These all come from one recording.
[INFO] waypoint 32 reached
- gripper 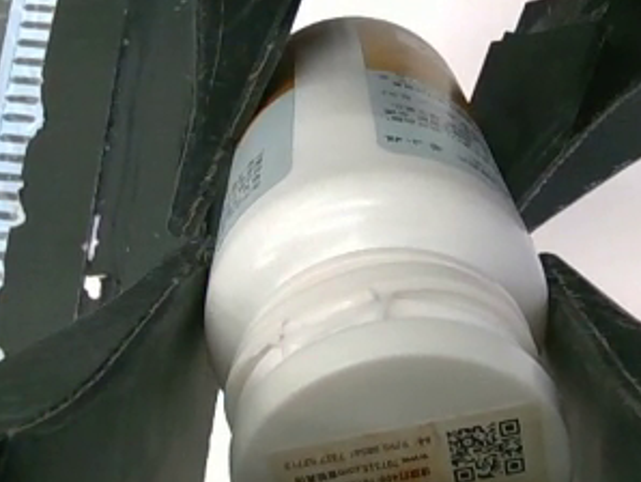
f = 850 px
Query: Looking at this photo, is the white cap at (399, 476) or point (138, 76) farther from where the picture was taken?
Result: point (138, 76)
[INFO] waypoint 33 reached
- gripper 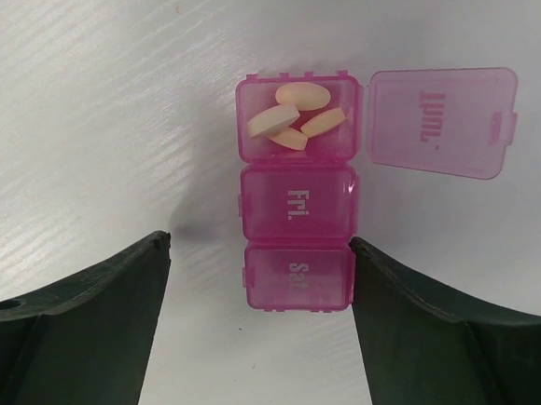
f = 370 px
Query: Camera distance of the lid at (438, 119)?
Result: roughly 9.7 centimetres
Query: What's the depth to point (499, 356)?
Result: roughly 5.3 centimetres
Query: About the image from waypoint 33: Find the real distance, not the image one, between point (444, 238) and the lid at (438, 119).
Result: roughly 6.7 centimetres
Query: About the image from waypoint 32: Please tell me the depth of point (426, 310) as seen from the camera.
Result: roughly 9.5 centimetres
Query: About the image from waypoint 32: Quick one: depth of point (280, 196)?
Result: roughly 11.5 centimetres
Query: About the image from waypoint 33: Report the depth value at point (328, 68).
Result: roughly 12.8 centimetres
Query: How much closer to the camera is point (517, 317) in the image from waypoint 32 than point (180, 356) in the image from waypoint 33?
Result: 7.2 centimetres
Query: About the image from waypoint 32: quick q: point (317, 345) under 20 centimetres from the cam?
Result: yep
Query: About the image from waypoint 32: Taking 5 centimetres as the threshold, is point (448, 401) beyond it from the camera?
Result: yep
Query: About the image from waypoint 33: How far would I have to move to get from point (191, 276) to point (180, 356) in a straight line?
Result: roughly 4.6 centimetres
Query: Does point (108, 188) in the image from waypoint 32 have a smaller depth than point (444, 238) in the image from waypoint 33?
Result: nope
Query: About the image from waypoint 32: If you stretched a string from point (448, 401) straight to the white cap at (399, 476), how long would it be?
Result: roughly 1.1 centimetres
